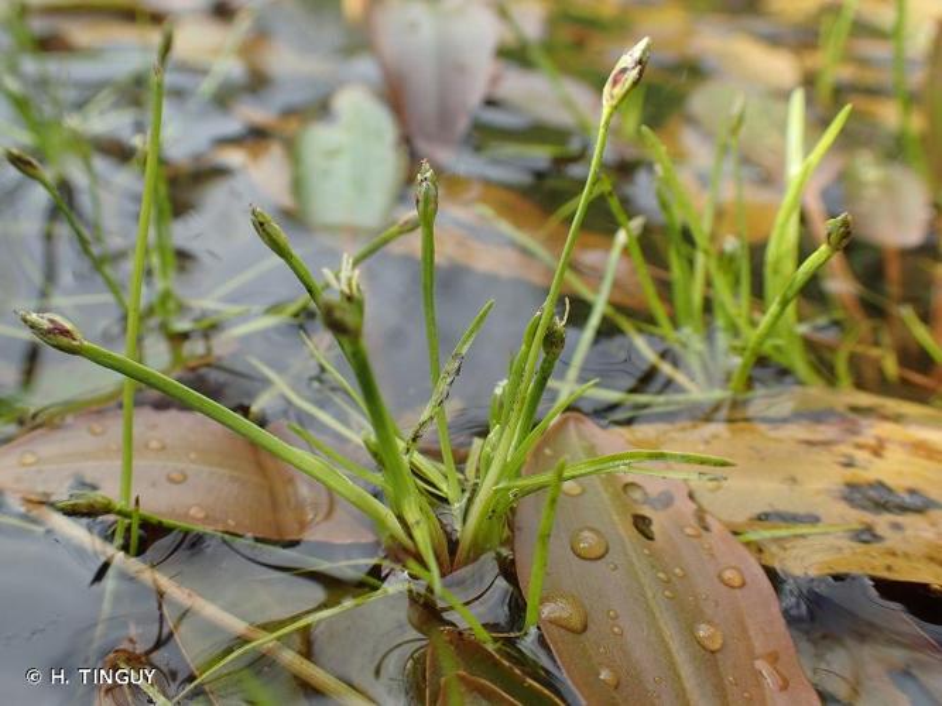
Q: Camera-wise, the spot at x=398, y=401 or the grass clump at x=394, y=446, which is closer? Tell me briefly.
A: The grass clump at x=394, y=446, by the look of it.
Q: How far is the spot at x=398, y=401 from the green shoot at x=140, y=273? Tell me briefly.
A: roughly 0.04 metres
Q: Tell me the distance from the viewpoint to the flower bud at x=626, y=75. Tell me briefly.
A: 0.13 metres from the camera.
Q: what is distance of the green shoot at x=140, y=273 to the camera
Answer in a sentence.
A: It's about 0.14 metres away.
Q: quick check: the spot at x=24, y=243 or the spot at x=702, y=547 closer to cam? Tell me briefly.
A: The spot at x=702, y=547.
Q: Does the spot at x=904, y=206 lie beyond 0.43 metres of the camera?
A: Nope
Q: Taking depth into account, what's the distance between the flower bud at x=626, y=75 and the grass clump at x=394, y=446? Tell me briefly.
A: roughly 0.04 metres
